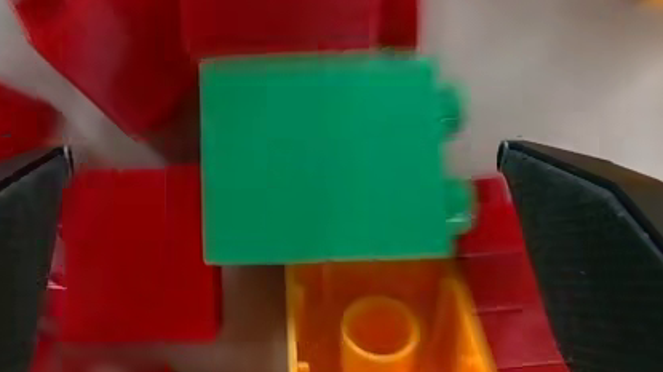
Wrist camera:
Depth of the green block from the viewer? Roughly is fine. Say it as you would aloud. four inches
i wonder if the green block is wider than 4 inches no
